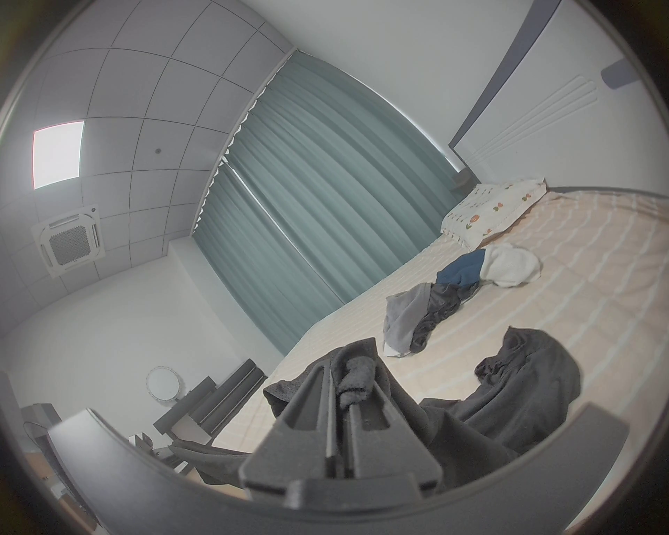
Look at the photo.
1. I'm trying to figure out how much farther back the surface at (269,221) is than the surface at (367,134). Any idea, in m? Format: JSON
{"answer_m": 0.67}
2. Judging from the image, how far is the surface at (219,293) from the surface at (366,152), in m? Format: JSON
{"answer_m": 2.86}
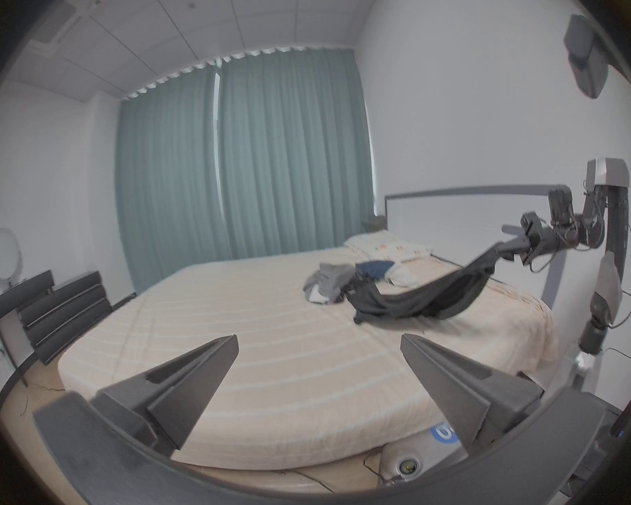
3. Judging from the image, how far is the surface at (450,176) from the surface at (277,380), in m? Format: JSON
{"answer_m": 1.22}
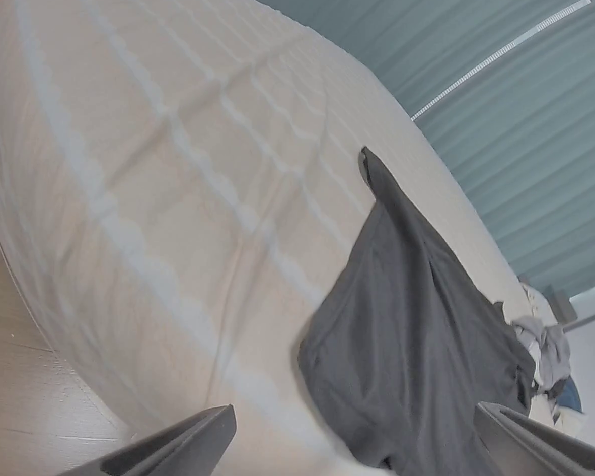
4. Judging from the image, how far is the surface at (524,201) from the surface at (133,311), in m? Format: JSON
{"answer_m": 1.87}
